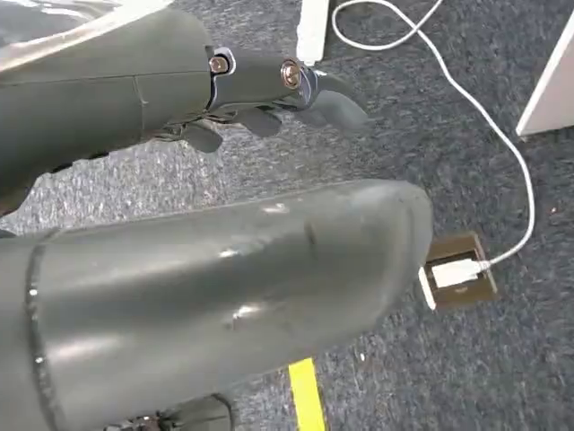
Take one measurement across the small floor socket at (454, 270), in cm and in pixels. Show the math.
Physical size ≈ 12.2 cm
Edge pixels: (448, 237), (462, 305)
Size in the image = √((462 − 448)² + (305 − 237)²) = 69 px
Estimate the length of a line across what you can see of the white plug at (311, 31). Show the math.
Physical size ≈ 6.4 cm
Edge pixels: (297, 30), (326, 34)
Size in the image = √((326 − 297)² + (34 − 30)²) = 29 px
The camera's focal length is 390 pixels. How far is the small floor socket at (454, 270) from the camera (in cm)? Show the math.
Distance = focal length × physical size ÷ size in the image = 390 × 12.2 ÷ 69 = 69.0 cm
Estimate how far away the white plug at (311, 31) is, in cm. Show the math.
Distance = focal length × physical size ÷ size in the image = 390 × 6.4 ÷ 29 = 86.1 cm
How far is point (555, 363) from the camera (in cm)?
63.3
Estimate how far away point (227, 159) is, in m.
0.81
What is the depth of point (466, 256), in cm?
69.0
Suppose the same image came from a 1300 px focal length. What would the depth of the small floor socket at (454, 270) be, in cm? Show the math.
Distance = focal length × physical size ÷ size in the image = 1300 × 12.2 ÷ 69 = 229.9 cm
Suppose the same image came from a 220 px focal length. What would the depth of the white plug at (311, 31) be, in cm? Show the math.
Distance = focal length × physical size ÷ size in the image = 220 × 6.4 ÷ 29 = 48.6 cm
